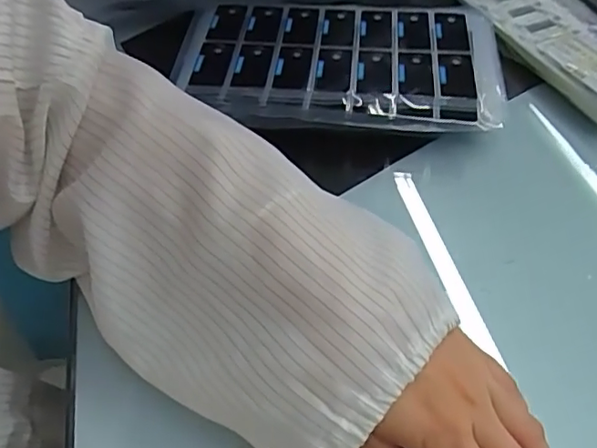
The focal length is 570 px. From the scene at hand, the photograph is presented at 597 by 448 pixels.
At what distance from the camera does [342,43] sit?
477mm

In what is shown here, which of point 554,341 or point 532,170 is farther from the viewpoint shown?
point 554,341

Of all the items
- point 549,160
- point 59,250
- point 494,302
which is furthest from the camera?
point 494,302

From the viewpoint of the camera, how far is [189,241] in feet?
0.913

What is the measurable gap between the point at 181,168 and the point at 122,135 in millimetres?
33

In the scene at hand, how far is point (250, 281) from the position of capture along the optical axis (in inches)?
10.36

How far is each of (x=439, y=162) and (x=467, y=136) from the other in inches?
1.46

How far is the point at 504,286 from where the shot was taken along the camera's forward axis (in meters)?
0.572

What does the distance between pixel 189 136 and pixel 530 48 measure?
1.063 ft

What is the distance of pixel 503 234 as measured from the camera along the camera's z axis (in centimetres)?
52.3

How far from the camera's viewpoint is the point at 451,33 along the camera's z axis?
18.99 inches

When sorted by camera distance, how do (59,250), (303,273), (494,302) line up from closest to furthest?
(303,273) → (59,250) → (494,302)

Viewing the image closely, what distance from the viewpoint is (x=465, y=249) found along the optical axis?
55.1 cm

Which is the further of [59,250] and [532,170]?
[532,170]

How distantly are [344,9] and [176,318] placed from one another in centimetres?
34.4

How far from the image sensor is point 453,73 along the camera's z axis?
0.451 m

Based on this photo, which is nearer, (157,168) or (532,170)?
(157,168)

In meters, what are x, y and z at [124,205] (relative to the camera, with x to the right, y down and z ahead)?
(-0.085, -0.009, 0.284)

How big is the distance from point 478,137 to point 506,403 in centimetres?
22.7

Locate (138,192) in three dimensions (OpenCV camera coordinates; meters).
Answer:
(-0.078, -0.015, 0.283)

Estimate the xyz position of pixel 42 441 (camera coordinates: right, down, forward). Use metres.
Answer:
(-0.164, 0.140, 0.368)

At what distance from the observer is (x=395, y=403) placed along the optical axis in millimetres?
238
